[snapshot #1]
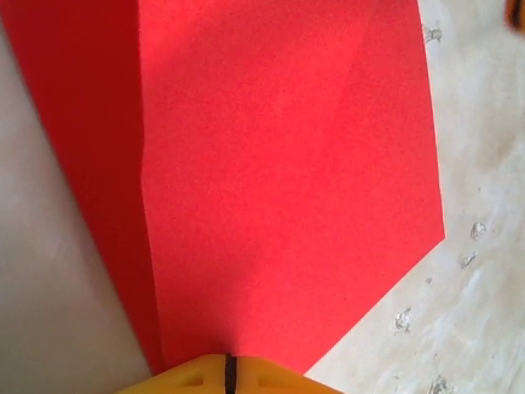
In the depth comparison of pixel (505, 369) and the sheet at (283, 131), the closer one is the sheet at (283, 131).
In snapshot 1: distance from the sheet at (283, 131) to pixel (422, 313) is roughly 8 cm
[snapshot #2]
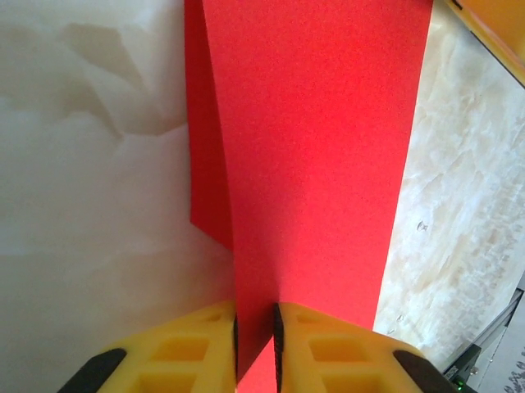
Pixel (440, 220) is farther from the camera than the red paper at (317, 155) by 9 cm.
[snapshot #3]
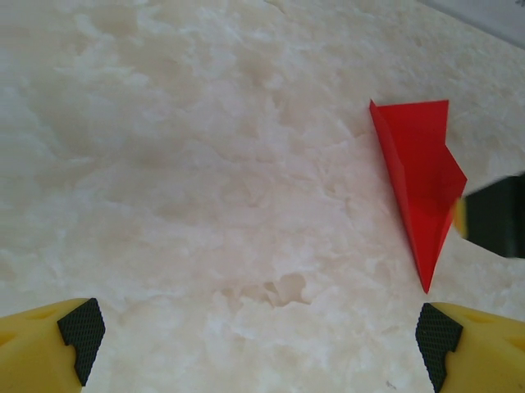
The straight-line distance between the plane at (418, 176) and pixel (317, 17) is 22 cm.
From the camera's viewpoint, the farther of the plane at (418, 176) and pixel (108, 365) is the plane at (418, 176).
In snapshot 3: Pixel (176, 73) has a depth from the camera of 29 cm.
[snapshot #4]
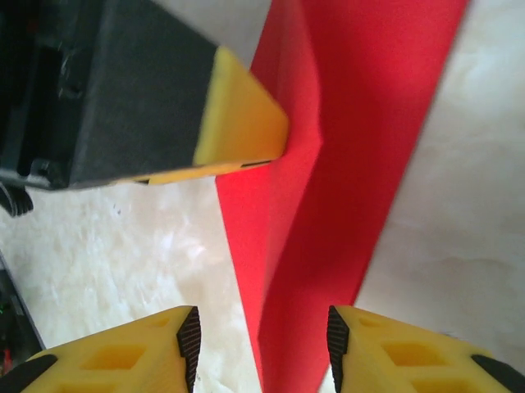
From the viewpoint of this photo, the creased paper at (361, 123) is 13 cm away.
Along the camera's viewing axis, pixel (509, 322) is 9 cm out.
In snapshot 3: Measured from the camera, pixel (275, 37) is 35 cm away.
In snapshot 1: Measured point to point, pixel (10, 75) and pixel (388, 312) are 11 cm apart.
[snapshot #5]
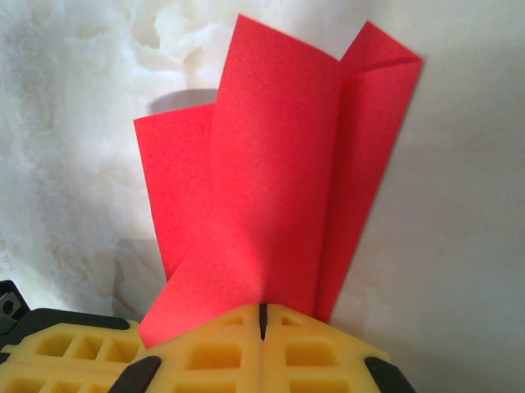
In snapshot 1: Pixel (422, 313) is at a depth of 15 cm.
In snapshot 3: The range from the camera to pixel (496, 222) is 24 cm.
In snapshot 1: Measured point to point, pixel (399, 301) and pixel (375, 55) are 7 cm apart.
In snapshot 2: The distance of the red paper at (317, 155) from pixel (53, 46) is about 7 cm.
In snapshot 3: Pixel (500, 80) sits 52 cm from the camera.
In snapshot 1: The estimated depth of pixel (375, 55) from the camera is 11 cm.
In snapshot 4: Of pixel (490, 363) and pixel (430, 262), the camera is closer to pixel (490, 363).
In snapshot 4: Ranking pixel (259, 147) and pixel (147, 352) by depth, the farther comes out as pixel (259, 147).
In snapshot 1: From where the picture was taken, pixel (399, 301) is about 14 cm away.
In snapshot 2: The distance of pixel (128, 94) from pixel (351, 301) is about 13 cm.
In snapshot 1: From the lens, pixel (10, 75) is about 6 cm away.
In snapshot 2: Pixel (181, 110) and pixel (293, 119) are 3 cm apart.
